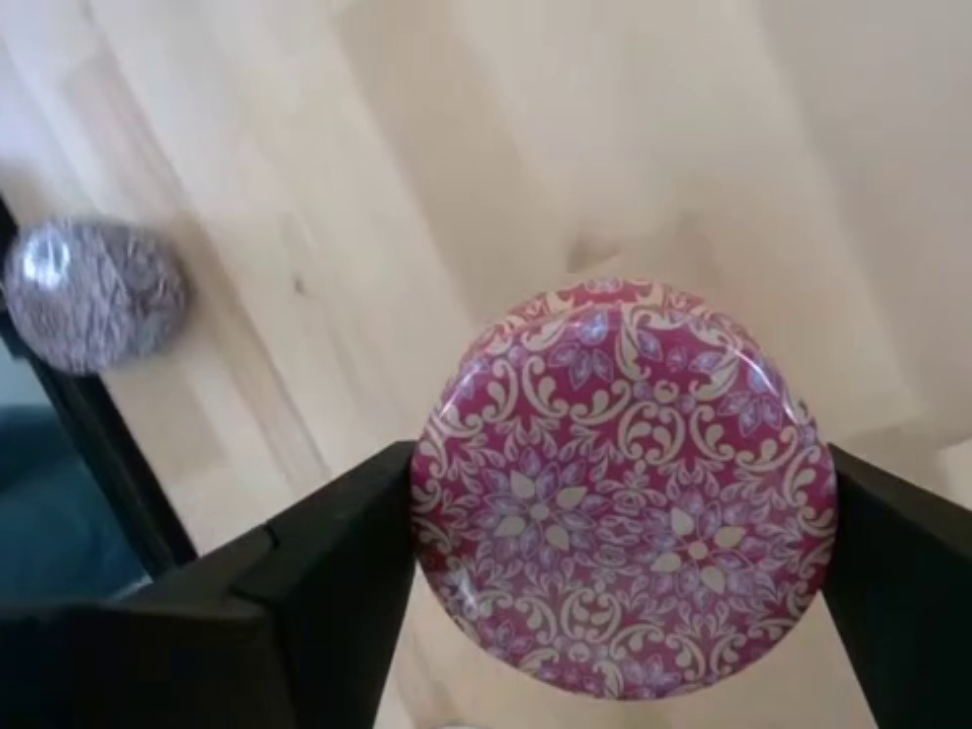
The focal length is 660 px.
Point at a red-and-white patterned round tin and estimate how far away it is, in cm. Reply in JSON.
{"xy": [624, 489], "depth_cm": 8.9}
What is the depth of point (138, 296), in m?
0.26
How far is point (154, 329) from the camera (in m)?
0.27
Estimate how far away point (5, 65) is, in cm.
29.0
